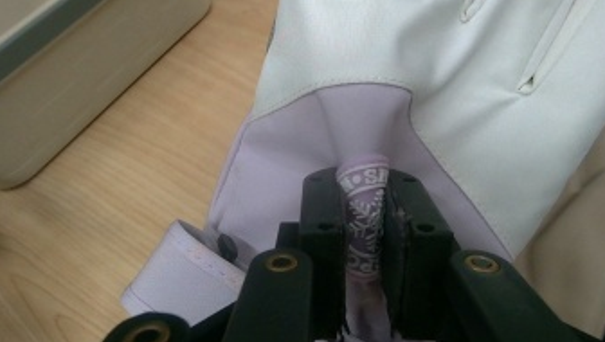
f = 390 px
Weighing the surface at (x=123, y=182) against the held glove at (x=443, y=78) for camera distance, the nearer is the held glove at (x=443, y=78).
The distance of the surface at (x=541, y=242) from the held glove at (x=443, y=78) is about 13.8 centimeters.
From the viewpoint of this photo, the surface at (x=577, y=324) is 18.8 centimeters away.
